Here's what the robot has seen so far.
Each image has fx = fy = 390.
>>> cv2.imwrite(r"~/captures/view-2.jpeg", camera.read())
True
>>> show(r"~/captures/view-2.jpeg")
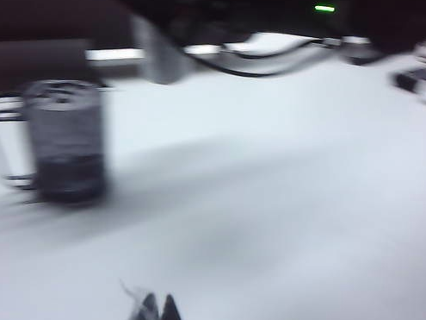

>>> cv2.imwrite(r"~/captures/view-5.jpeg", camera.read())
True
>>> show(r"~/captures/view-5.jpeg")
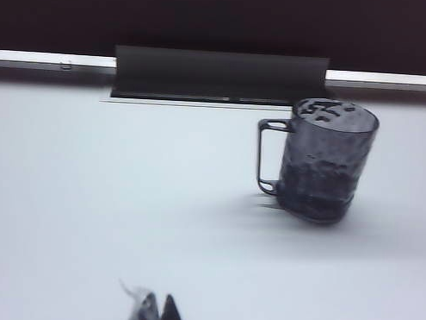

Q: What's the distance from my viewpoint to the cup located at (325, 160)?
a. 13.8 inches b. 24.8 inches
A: a. 13.8 inches
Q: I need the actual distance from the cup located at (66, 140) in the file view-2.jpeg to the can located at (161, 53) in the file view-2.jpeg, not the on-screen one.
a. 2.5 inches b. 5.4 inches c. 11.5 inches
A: b. 5.4 inches
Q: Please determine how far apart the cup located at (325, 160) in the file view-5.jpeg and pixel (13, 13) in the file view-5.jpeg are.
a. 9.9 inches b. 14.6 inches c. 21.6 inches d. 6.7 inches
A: c. 21.6 inches
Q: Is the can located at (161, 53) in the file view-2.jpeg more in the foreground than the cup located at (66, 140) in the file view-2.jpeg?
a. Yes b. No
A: b. No
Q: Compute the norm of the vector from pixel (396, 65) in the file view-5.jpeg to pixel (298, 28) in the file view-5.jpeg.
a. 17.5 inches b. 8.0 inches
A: b. 8.0 inches
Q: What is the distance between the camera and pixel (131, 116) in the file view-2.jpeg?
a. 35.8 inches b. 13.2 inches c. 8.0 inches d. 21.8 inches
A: d. 21.8 inches
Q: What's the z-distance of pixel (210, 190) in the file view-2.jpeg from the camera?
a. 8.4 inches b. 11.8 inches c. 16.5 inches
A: c. 16.5 inches
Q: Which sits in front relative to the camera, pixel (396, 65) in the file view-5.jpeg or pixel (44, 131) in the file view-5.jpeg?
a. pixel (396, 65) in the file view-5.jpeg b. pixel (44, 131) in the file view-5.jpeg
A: b. pixel (44, 131) in the file view-5.jpeg
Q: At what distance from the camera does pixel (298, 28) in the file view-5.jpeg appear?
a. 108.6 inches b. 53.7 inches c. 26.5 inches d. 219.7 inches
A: c. 26.5 inches
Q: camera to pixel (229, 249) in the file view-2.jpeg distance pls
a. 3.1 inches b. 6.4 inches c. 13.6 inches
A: c. 13.6 inches
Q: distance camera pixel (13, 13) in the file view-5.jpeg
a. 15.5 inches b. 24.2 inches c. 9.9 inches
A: b. 24.2 inches
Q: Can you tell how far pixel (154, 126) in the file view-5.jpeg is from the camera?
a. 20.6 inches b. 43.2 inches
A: a. 20.6 inches
